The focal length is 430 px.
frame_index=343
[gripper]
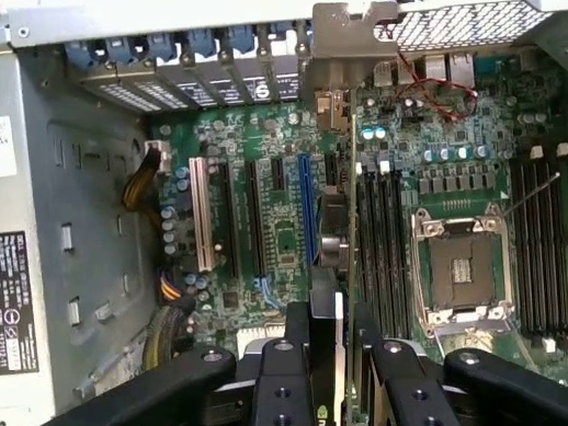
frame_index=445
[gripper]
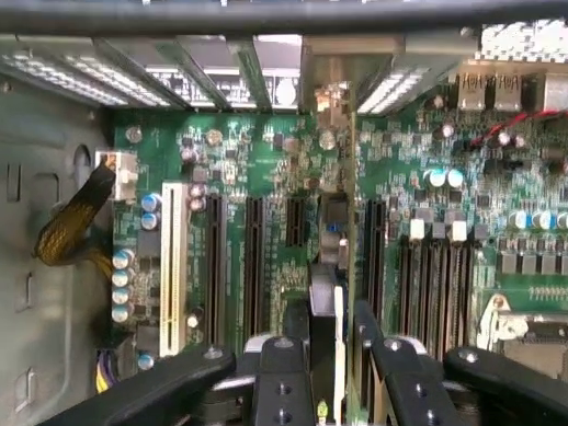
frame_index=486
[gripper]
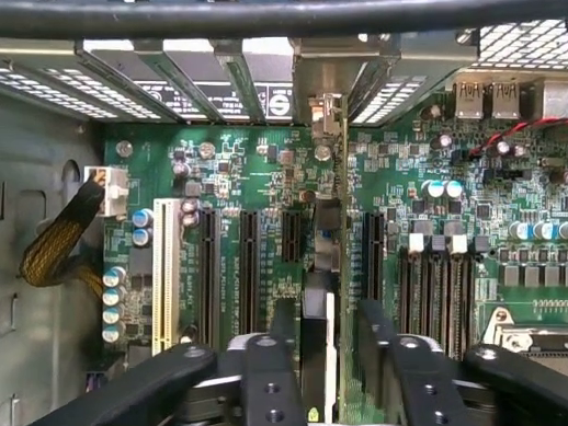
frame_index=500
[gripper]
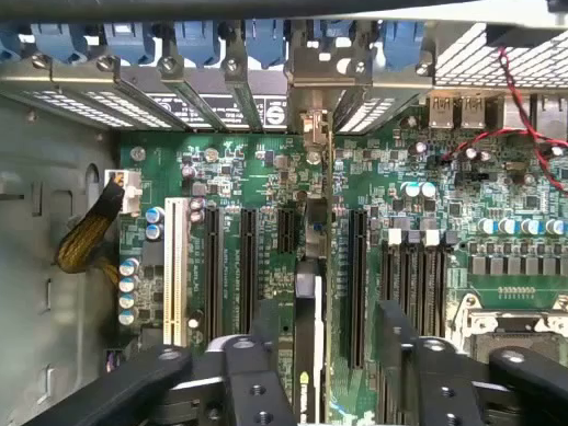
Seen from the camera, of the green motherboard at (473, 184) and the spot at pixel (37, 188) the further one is the green motherboard at (473, 184).
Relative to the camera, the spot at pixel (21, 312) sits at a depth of one hundred seventy-three millimetres.
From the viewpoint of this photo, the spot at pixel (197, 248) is two hundred forty-nine millimetres away.
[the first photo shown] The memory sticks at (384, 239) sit three hundred thirty-two millimetres from the camera.
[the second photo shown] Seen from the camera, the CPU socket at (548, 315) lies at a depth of two hundred twenty-two millimetres.
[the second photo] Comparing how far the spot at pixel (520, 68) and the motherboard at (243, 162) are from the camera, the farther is the motherboard at (243, 162).
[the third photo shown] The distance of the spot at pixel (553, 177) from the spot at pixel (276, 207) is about one hundred forty-two millimetres.
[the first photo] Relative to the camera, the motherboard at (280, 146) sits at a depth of three hundred thirty-six millimetres.
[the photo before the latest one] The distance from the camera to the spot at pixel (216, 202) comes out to two hundred twenty-one millimetres.
